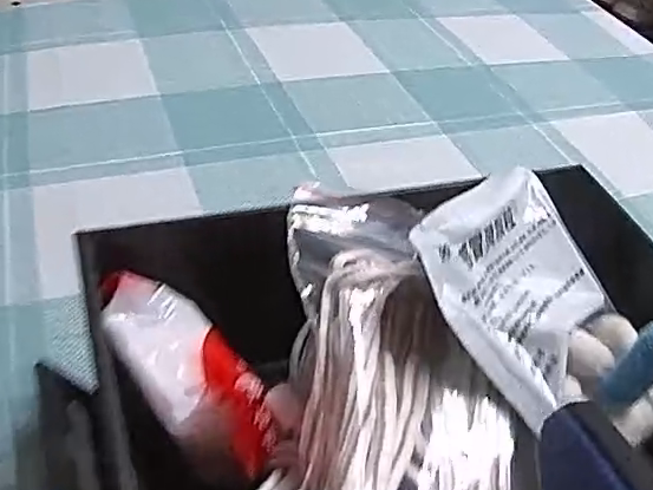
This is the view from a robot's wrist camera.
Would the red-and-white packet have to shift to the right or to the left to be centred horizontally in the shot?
right

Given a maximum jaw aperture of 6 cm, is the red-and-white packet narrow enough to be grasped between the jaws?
yes

